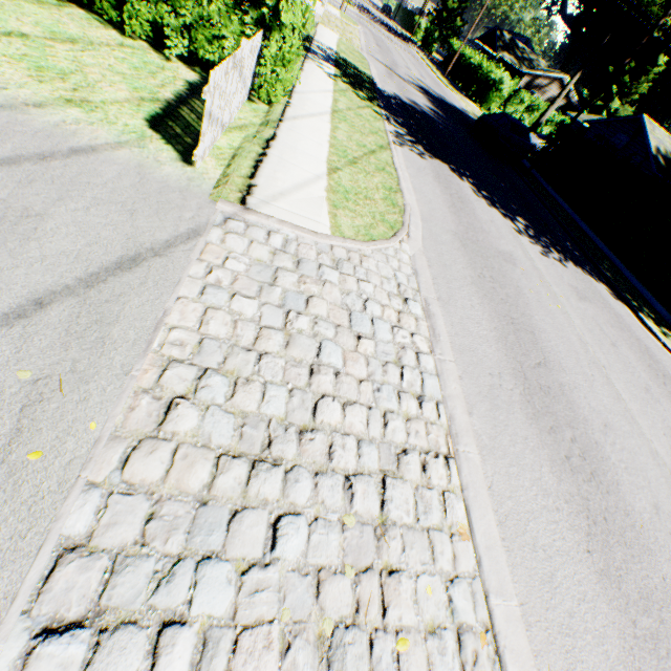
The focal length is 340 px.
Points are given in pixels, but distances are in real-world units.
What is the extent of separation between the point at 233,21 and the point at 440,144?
9.90 m

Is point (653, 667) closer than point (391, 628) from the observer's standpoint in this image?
No

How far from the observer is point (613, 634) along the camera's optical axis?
3207mm

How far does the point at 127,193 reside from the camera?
4.04 meters

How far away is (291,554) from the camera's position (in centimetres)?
241

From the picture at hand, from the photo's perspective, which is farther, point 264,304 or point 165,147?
point 165,147

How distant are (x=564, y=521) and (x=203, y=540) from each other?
3906 millimetres

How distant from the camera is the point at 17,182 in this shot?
135 inches

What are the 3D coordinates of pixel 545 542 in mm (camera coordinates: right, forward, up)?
(2208, 3523, -2175)

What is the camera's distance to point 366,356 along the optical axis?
4020 millimetres

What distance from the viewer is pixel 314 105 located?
9203 millimetres

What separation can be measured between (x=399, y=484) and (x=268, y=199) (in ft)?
14.3

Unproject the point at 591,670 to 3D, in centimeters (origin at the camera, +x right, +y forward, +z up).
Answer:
(221, 289, -289)

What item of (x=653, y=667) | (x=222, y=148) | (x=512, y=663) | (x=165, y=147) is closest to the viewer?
(x=512, y=663)

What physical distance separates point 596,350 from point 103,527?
9.01 meters

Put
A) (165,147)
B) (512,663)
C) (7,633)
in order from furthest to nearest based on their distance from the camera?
(165,147) > (512,663) > (7,633)

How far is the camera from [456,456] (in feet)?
12.2

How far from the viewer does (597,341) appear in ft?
25.6

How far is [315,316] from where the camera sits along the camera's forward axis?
4055 millimetres

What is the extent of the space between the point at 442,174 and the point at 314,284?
8.98 metres

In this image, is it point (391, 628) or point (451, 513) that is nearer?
point (391, 628)

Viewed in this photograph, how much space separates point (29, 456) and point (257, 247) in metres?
3.13

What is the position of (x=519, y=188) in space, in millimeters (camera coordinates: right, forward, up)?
(8621, 15719, 6902)
